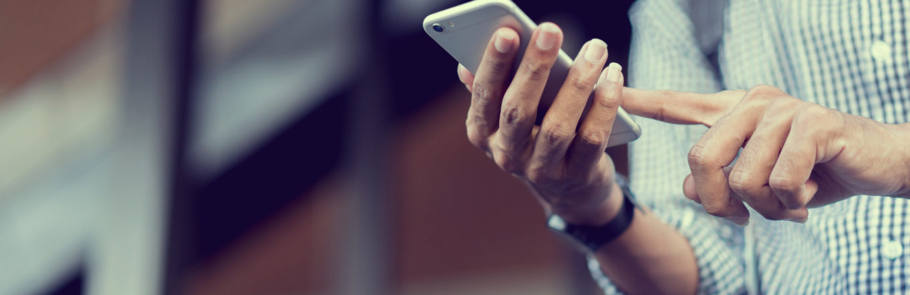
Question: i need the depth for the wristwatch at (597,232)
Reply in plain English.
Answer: From the lens, the wristwatch at (597,232) is about 691 mm away.

